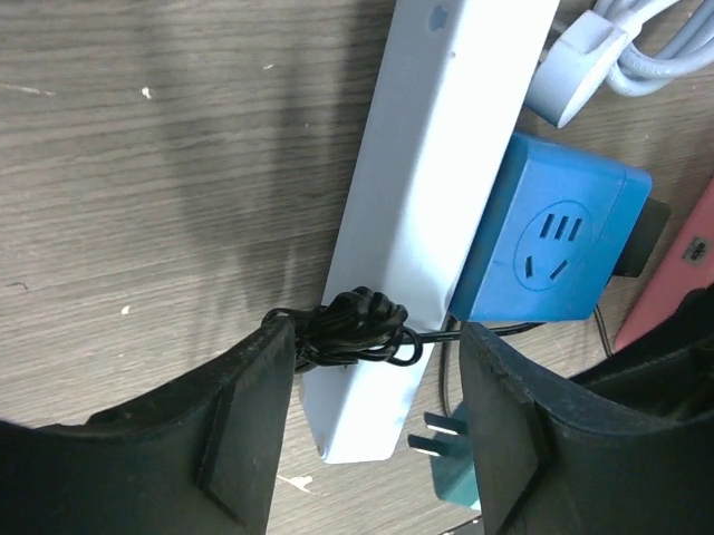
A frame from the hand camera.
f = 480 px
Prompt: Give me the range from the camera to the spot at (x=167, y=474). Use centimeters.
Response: 6.3cm.

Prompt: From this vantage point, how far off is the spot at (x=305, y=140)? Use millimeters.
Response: 166mm.

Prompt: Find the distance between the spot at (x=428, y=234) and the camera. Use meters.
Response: 0.138m.

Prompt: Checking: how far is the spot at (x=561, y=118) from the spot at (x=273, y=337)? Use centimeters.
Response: 11.9cm.

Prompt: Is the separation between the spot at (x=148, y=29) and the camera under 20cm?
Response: Yes.

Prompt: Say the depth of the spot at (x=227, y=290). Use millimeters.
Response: 180mm.

